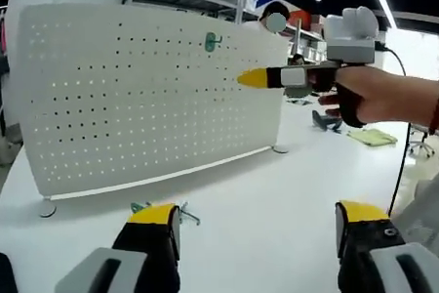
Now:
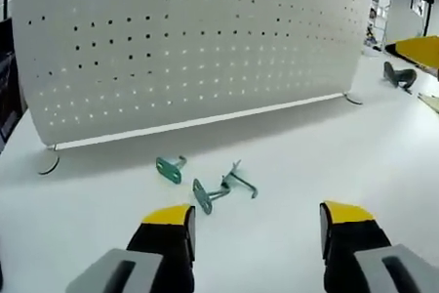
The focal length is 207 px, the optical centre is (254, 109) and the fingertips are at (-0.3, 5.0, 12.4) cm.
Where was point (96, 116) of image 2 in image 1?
[83, 175]
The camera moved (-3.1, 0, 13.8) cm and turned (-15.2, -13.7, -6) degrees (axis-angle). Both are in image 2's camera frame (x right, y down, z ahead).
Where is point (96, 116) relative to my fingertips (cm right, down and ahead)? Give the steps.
Same point in image 1: (83, 175)
Lens distortion: too large to triangulate
Depth by eye ~ 24.0 cm
Right of the camera ~ -23.5 cm
Down from the camera ~ 1.1 cm
Offset = (right, down, depth) - fingertips = (-23.5, 1.1, 24.0) - (-0.3, 5.0, 12.4) = (-23.2, -3.9, 11.6) cm
Would the fingertips close on that exact spot? no
